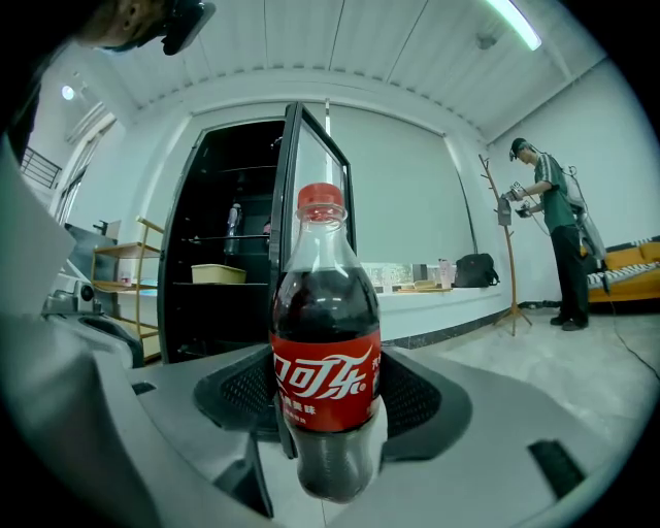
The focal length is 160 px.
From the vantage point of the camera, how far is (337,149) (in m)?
0.59

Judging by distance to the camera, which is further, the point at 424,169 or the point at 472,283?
the point at 424,169

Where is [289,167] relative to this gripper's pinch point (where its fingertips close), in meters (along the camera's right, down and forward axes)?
(-0.090, -0.279, 0.213)

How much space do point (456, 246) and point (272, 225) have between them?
6.057 feet

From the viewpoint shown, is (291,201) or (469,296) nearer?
(291,201)

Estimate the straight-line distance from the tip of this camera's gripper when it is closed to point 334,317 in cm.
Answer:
5.9

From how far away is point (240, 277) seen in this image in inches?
18.08

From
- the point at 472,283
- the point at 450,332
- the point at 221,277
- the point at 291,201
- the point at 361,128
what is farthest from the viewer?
the point at 361,128

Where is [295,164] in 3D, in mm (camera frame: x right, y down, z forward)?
(-88, -249, 340)

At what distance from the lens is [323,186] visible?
0.07 meters

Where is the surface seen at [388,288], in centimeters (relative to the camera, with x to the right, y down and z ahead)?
(45.3, 18.2, 118.7)

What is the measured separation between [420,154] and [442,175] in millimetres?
386

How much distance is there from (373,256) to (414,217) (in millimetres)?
599

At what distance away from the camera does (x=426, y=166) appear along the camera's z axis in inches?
57.98

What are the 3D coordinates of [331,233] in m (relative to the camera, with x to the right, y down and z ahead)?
(0.000, -0.015, 0.072)

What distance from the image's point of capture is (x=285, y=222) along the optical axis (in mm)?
301

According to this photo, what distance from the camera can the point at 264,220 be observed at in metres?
0.68

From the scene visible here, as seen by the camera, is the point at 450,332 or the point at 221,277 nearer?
the point at 221,277

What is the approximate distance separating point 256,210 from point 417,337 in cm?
125.4

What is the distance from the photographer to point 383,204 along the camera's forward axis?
1.27 metres

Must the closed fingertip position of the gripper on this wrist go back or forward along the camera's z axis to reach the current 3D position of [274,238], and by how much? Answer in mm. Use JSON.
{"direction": "forward", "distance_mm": 183}

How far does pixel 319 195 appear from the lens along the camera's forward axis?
7.3 centimetres

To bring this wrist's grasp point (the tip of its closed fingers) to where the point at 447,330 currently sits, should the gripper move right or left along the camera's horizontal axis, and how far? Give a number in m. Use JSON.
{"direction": "right", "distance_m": 0.912}

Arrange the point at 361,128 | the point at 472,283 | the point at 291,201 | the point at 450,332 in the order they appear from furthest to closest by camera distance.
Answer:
the point at 361,128
the point at 472,283
the point at 450,332
the point at 291,201

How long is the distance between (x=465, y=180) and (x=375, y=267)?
6.096 ft

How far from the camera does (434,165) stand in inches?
59.49

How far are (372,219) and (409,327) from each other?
0.87 metres
